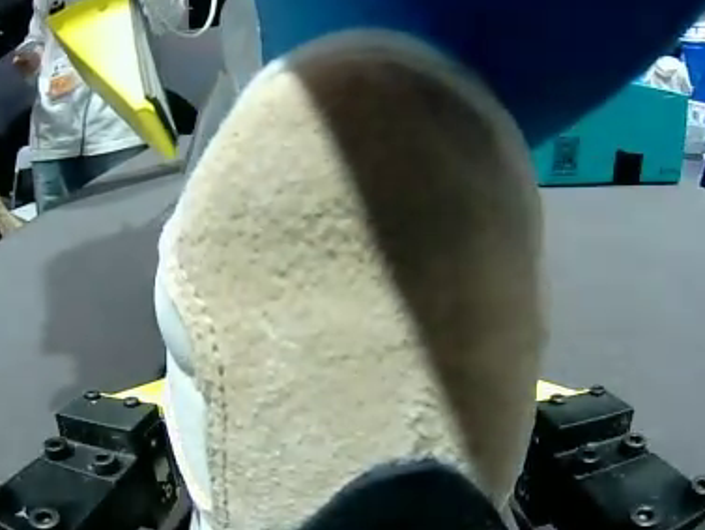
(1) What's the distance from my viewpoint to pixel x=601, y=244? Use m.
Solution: 0.278 meters
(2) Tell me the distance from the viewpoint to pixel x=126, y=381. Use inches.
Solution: 6.2 inches
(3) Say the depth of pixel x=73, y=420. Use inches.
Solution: 2.5 inches
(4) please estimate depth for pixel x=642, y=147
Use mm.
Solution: 417 millimeters
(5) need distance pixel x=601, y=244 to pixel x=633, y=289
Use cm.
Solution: 7.5 centimeters
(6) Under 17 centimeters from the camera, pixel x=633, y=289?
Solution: no
